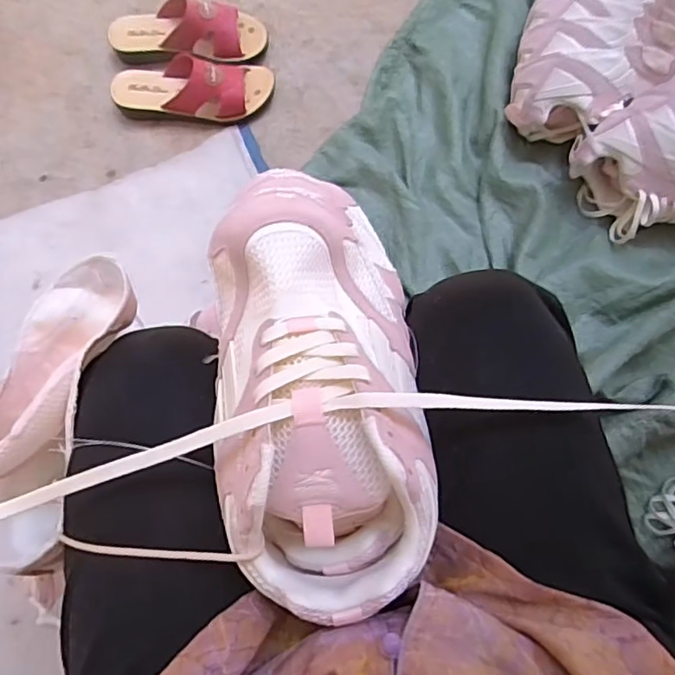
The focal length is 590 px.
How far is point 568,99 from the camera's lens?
771 mm

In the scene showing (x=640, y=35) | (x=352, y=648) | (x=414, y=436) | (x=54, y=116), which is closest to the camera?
(x=352, y=648)

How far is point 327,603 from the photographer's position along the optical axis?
30.0 centimetres

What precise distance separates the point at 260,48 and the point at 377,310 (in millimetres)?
688

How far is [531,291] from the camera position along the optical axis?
392mm

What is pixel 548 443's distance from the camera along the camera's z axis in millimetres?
341

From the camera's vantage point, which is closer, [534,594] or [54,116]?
[534,594]

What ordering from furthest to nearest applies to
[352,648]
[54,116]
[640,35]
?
[54,116], [640,35], [352,648]

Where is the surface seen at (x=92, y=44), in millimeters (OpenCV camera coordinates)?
(-381, -455, 921)

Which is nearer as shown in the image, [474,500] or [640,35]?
[474,500]

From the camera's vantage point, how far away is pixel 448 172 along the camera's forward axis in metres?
0.843

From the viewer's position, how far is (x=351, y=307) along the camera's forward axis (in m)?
0.355

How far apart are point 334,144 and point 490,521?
65.4 centimetres

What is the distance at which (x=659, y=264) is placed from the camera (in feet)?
2.816

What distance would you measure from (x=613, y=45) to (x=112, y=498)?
810mm

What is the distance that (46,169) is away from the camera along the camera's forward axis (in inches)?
34.09

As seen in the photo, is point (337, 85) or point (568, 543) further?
point (337, 85)

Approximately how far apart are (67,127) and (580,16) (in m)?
0.742

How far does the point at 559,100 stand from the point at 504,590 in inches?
26.48

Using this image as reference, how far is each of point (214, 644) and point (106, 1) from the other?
3.228 ft

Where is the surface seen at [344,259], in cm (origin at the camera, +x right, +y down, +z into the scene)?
(0.5, -4.8, 36.4)

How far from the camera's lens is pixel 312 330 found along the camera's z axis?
32.3 centimetres

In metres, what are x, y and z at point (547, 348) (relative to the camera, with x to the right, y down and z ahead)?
(0.137, 0.007, 0.381)
